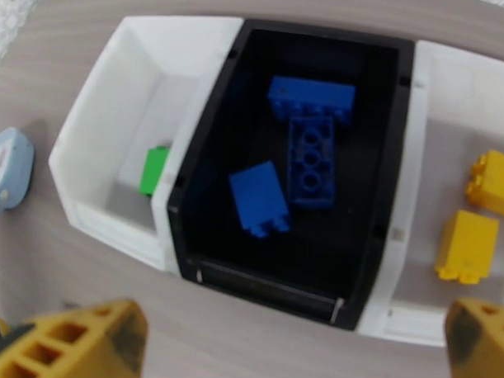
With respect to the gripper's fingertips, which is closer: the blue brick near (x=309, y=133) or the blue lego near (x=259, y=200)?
blue lego
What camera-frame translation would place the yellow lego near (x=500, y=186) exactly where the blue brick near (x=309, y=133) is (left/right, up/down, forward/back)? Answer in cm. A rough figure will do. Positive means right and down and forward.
-13, -4, 5
